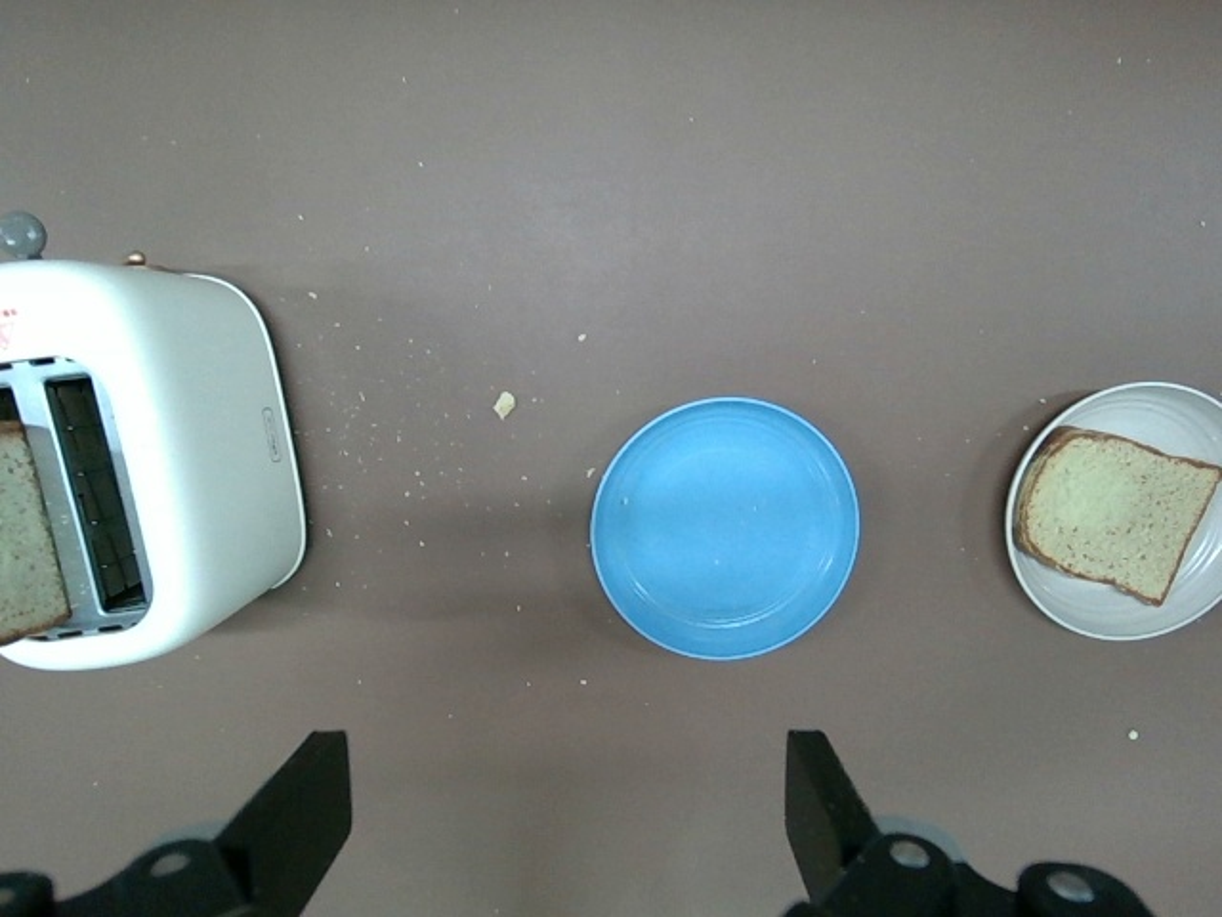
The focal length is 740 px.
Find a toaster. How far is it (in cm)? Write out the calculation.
Location: (142, 390)
Endpoints: (152, 270), (152, 656)
Apparent size = 656 - 270 = 386 px
Real size ≈ 21.9 cm
Distance from the camera = focal length × real size / apparent size = 740 × 21.9 / 386 = 42.0 cm
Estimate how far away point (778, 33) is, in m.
0.511
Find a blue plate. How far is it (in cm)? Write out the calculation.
Location: (728, 520)
Endpoints: (592, 528), (858, 528)
Apparent size = 858 - 592 = 266 px
Real size ≈ 19.7 cm
Distance from the camera = focal length × real size / apparent size = 740 × 19.7 / 266 = 54.8 cm
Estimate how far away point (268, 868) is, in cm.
11.6
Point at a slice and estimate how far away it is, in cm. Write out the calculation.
Location: (1114, 507)
Endpoints: (1085, 577), (1135, 443)
Apparent size = √((1135 - 1085)² + (577 - 443)²) = 143 px
Real size ≈ 10.7 cm
Distance from the camera = focal length × real size / apparent size = 740 × 10.7 / 143 = 55.4 cm
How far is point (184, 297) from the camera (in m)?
0.439
